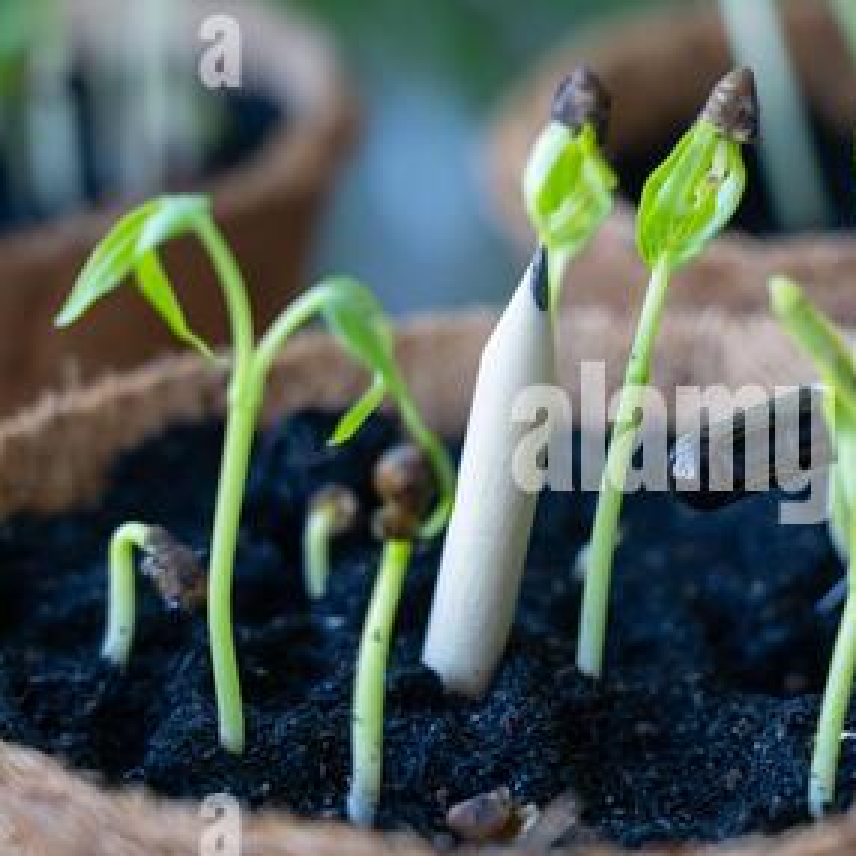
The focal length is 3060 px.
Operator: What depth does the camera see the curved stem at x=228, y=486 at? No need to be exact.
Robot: 28 centimetres from the camera.
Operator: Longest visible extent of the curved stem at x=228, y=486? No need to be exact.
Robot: Best guess, 5 centimetres.
